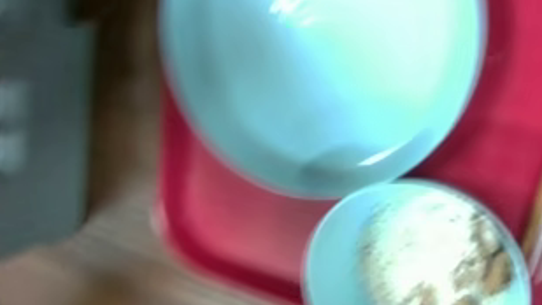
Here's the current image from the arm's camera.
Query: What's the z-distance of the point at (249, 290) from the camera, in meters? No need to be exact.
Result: Close to 0.38 metres.
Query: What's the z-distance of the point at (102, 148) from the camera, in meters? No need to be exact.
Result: Close to 0.43 metres.
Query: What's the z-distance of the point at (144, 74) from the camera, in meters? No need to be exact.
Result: Close to 0.40 metres.
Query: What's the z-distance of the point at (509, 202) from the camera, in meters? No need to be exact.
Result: Close to 0.30 metres.
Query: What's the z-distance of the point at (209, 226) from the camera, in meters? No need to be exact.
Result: Close to 0.40 metres.
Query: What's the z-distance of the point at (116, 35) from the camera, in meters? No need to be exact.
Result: Close to 0.40 metres.
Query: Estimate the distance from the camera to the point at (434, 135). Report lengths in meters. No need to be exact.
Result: It's 0.30 metres away.
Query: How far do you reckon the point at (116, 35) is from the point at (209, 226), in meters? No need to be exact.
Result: I'd say 0.14 metres.
